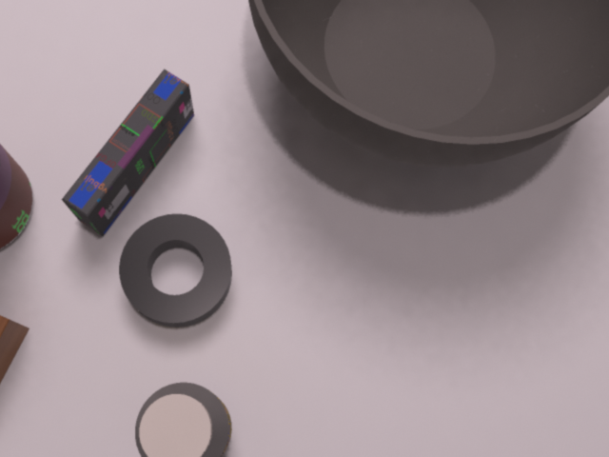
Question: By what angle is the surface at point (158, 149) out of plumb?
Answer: about 0°

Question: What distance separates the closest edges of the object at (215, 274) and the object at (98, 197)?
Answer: about 19 mm

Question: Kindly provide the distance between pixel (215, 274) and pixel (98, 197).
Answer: about 77 mm

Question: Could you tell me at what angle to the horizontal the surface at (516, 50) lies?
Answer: about 42°

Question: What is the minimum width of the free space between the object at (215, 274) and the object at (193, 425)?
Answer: about 36 mm

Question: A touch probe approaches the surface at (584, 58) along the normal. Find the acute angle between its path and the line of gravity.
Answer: about 69°

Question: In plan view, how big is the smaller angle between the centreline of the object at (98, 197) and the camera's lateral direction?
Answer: about 58°

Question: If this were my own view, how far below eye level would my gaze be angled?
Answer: about 74°

